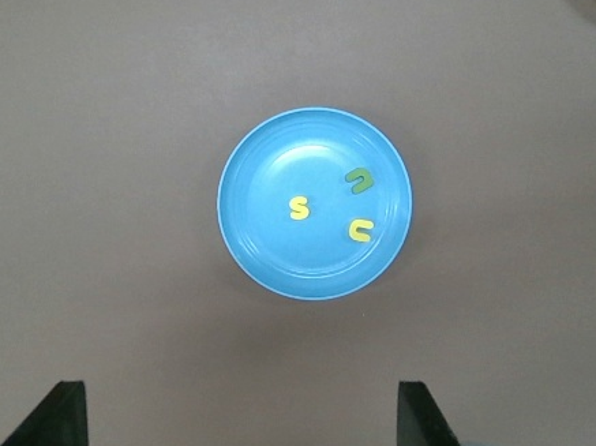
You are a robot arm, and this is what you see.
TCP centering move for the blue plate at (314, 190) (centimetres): 4.8 to the right, then 3.1 up
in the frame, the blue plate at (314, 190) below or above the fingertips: above
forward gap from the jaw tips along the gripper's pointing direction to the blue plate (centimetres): 39.1
